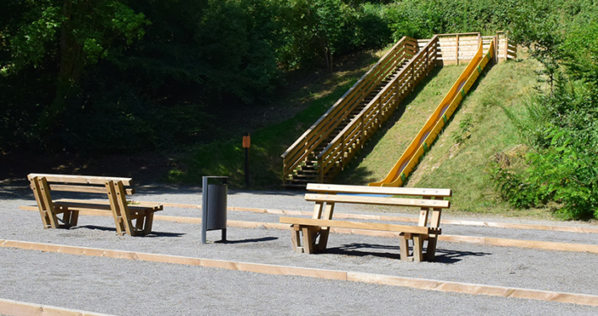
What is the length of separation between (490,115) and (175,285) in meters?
13.6

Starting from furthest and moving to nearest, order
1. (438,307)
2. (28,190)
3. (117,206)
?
(28,190) → (117,206) → (438,307)

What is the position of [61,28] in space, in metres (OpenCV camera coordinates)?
(-7.42, -4.06, 19.02)

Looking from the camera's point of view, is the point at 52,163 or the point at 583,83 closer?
the point at 583,83

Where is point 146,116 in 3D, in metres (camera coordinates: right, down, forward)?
(-5.42, -1.47, 21.66)

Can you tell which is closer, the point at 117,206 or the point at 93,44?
the point at 117,206

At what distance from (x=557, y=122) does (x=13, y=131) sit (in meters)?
16.7

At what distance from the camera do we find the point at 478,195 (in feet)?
45.9

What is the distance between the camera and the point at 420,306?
17.4 feet

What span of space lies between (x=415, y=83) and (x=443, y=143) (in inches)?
231

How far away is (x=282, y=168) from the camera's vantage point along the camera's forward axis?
2052 cm

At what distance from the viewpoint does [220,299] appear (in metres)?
5.55

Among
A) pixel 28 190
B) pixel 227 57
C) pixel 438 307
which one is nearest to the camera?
pixel 438 307

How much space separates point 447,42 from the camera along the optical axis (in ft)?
79.2

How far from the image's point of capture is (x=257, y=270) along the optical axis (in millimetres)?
6750

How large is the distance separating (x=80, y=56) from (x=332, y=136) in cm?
875

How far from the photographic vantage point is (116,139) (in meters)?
20.5

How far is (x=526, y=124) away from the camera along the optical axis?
14.9 meters

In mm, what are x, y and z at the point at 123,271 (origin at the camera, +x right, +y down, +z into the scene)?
(-1945, 1260, 6734)

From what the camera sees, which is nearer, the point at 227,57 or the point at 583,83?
the point at 583,83

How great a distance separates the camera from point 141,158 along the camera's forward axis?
69.5 feet

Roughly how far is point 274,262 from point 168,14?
62.1 feet

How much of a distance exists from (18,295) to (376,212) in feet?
29.7
